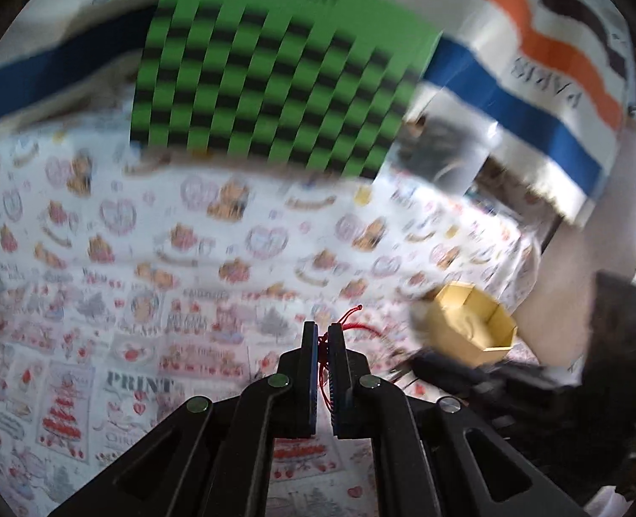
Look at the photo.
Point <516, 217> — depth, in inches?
13.5 in.
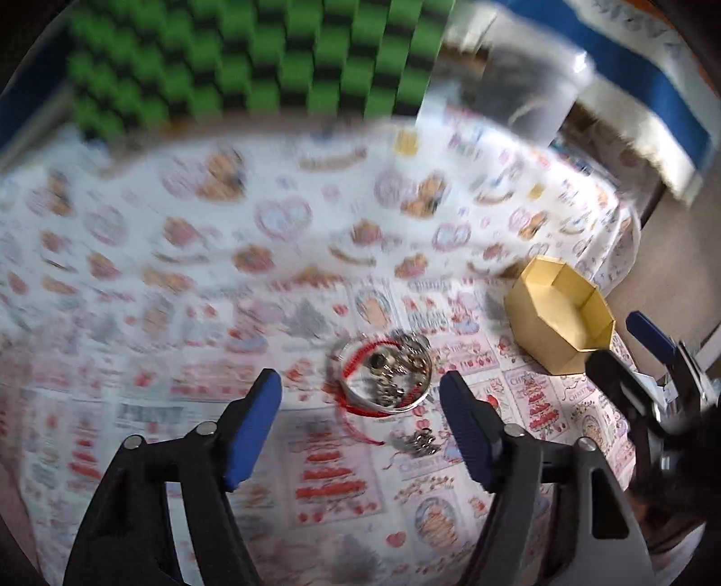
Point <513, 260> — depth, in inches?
9.6 in.
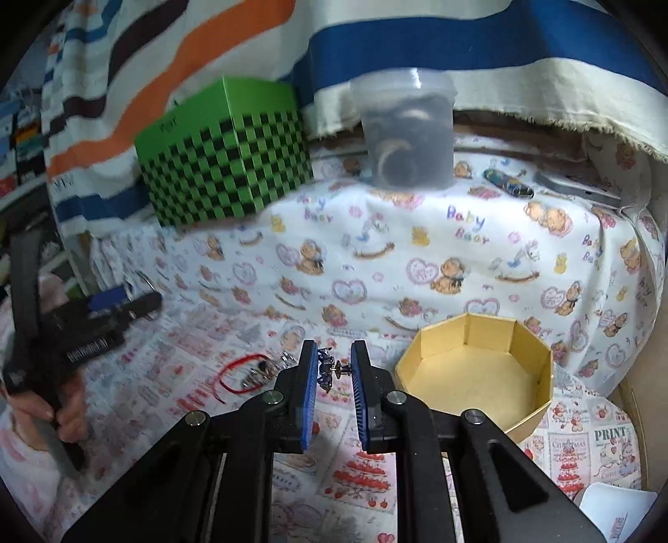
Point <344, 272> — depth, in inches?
9.6 in.
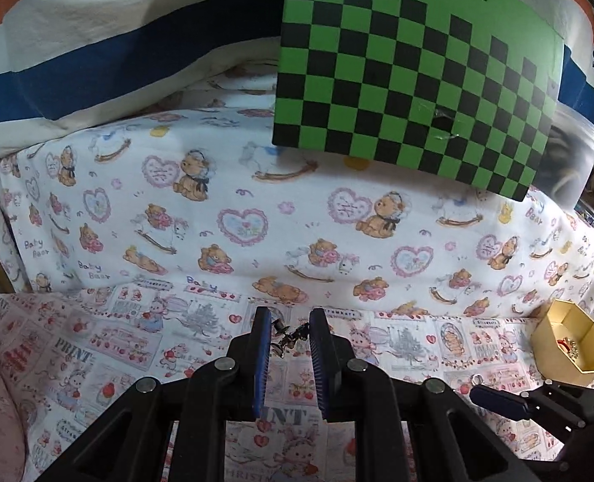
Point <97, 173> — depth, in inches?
6.1 in.
